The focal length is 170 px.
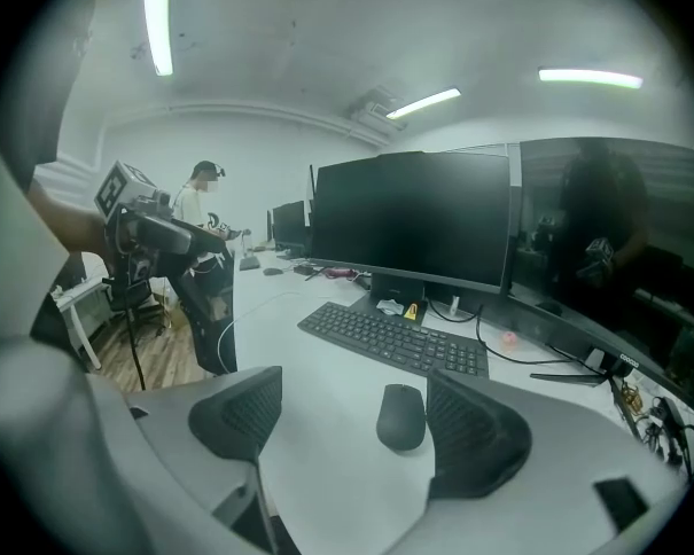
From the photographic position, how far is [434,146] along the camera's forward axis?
2464 mm

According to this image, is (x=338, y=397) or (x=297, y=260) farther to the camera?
(x=297, y=260)

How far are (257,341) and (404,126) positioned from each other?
4.247 meters

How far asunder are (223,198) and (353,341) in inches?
116.83

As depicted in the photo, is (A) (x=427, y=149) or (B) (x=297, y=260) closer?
(B) (x=297, y=260)

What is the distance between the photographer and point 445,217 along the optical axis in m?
0.358

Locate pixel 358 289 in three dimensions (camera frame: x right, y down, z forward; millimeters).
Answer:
(45, 48, 682)

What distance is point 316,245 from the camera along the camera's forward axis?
0.555 metres

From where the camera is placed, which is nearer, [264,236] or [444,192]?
[444,192]

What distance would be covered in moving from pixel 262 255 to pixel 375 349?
1612mm

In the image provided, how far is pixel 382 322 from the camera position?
40.2 centimetres

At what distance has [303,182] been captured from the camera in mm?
2830

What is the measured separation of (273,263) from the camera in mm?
1216

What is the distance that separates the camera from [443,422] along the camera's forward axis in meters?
0.056

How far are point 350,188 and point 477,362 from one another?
1.723 feet

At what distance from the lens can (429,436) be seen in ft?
0.530

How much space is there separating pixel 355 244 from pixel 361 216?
0.268 ft

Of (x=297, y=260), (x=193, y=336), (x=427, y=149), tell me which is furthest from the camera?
(x=427, y=149)

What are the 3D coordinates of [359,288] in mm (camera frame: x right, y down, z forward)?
(51, 44, 698)

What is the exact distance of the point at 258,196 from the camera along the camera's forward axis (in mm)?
2490

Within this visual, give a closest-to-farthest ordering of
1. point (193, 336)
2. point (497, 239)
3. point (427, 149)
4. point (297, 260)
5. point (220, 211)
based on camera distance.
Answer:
point (497, 239), point (193, 336), point (297, 260), point (220, 211), point (427, 149)

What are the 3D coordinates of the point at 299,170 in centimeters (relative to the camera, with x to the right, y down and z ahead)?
(-82.7, -188.8, 274.6)

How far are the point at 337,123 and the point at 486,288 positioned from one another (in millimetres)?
3599
